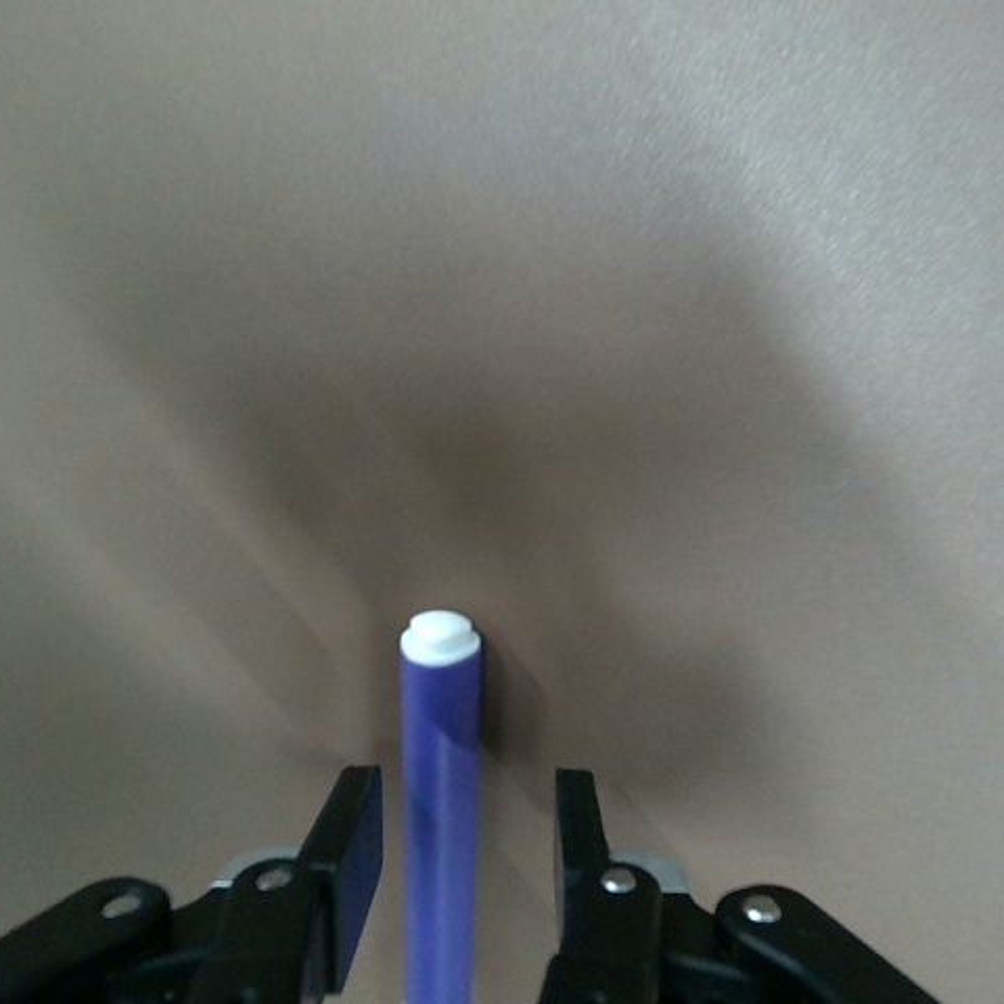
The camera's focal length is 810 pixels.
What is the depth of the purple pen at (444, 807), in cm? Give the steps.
Real span ≈ 1.4 cm
Endpoints: (404, 807), (475, 807)
Apparent span = 475 − 404 = 71 px
Distance = focal length × real span ÷ apparent span = 810 × 1.4 ÷ 71 = 16.0 cm
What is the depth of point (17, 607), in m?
0.169
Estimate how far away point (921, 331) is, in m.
0.131
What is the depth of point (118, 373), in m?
0.151
